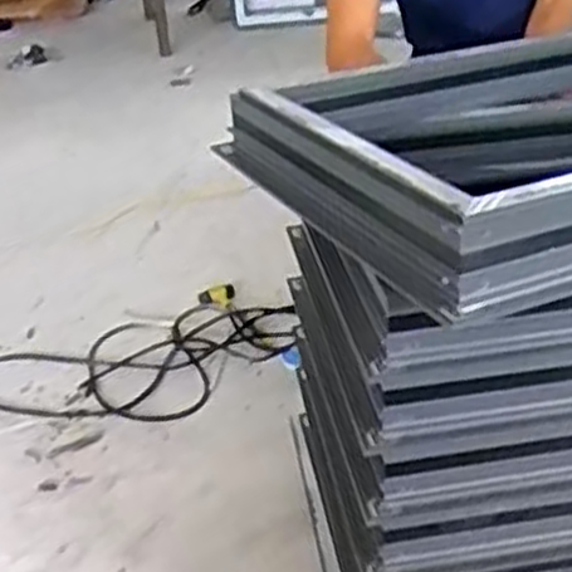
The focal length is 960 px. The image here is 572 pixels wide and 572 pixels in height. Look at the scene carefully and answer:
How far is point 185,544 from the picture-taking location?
1370 mm

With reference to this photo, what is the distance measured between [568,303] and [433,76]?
49.5cm

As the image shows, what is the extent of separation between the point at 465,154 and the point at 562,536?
21.18 inches

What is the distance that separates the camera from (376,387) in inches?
33.96

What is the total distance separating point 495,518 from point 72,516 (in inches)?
28.94

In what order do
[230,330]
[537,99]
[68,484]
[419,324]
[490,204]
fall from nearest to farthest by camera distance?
[490,204], [419,324], [537,99], [68,484], [230,330]

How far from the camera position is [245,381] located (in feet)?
5.746

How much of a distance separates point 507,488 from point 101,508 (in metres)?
0.738

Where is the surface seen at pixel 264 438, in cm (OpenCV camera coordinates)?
(-3.5, 25.4, 160.6)

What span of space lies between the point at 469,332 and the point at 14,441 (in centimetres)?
100.2

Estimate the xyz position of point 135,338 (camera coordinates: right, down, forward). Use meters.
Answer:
(-0.295, 0.104, 1.896)

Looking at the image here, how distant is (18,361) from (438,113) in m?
0.991

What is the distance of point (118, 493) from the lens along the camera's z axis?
1493 millimetres

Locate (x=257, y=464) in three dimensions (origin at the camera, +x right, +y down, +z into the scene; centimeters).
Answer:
(-4.6, 28.6, 154.2)

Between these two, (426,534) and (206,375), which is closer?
(426,534)

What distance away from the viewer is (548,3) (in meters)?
1.588

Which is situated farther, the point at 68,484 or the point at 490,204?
the point at 68,484

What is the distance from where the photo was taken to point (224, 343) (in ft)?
6.113

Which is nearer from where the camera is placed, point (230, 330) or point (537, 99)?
point (537, 99)

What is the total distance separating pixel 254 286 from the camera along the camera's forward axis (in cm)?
202.4

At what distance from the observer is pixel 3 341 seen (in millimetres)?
1915

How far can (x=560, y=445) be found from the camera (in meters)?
0.928

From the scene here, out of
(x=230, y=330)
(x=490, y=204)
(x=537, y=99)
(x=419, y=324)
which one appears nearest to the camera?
(x=490, y=204)
